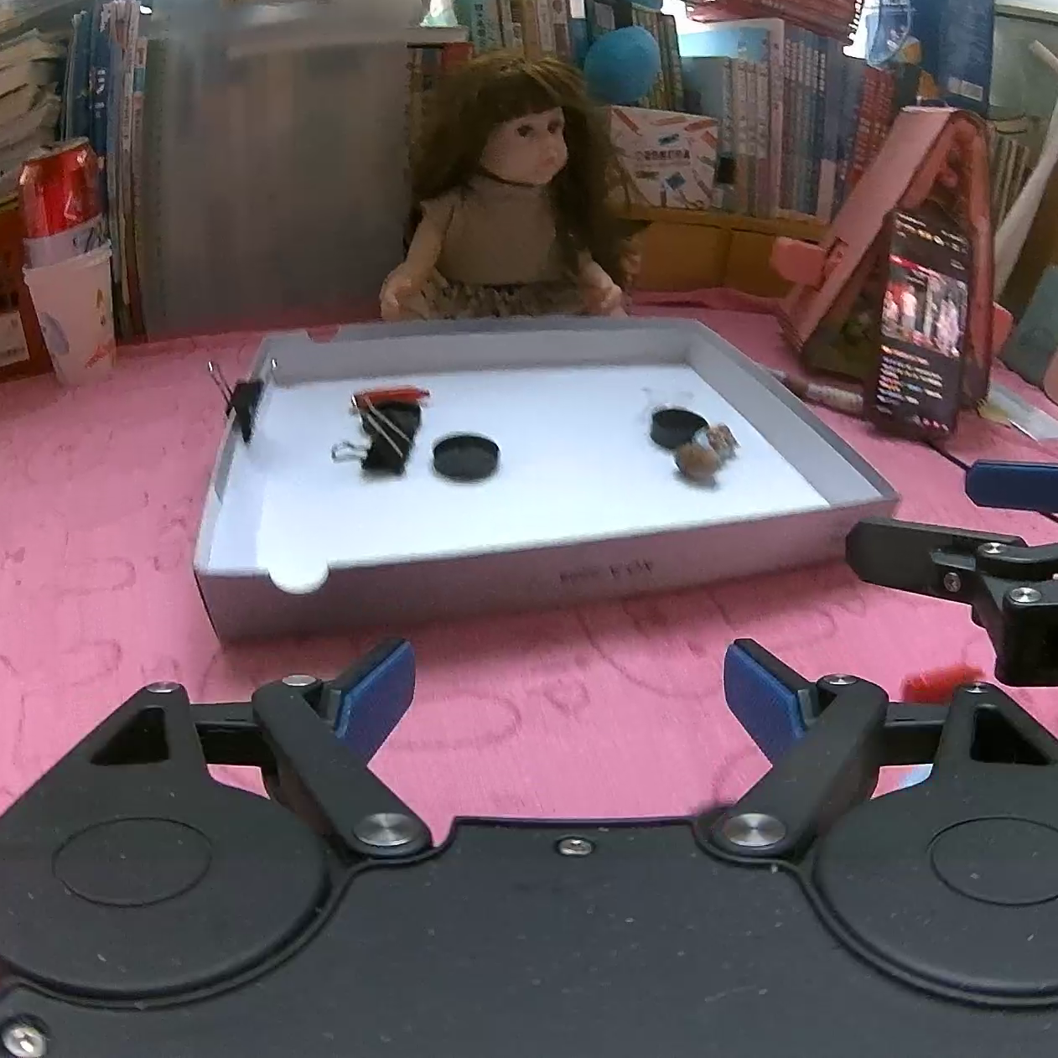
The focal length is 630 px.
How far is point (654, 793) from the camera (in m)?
0.178
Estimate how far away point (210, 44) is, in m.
0.338
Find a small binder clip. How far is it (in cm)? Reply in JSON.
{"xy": [242, 401], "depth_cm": 28.1}
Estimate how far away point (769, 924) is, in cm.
4.5
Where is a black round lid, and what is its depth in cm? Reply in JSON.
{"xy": [466, 457], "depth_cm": 31.3}
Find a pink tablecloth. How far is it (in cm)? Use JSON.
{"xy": [75, 556], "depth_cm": 22.2}
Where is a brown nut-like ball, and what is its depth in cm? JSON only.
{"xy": [699, 465], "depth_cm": 32.3}
